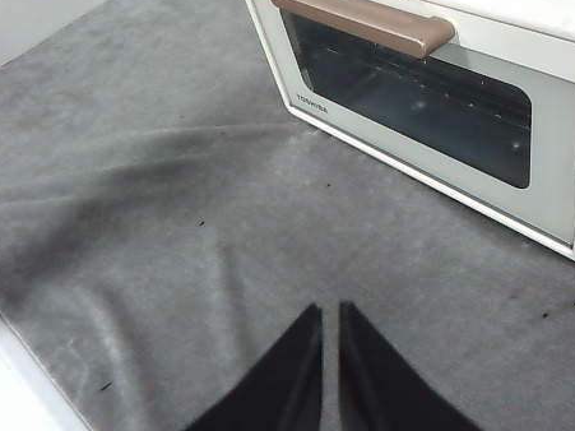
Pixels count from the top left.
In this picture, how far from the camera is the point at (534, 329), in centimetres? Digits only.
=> 39
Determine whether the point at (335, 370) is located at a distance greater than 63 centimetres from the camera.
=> No
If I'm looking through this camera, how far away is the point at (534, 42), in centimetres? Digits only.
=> 28
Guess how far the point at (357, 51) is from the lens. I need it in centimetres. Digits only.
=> 43
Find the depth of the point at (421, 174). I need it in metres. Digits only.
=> 0.47
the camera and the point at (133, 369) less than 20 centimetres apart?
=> No
